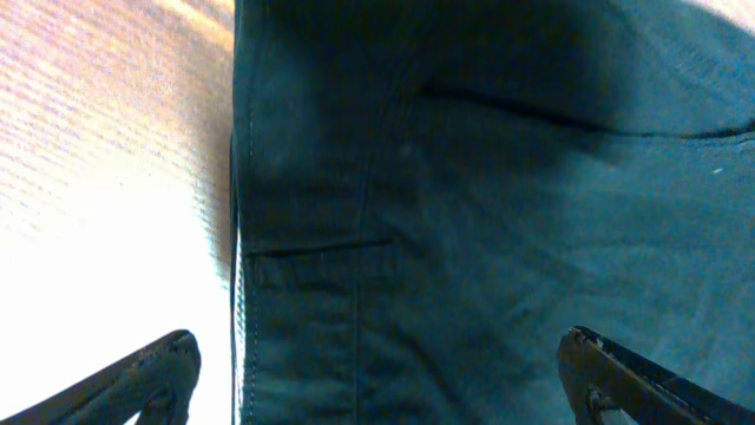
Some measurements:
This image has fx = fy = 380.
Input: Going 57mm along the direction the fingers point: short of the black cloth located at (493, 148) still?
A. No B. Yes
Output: B.
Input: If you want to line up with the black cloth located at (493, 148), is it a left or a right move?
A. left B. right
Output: B.
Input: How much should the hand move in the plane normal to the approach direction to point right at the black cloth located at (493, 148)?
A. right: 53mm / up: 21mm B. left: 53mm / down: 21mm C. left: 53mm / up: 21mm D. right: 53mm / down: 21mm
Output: A.
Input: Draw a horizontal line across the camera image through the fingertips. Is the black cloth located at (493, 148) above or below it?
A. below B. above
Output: B.
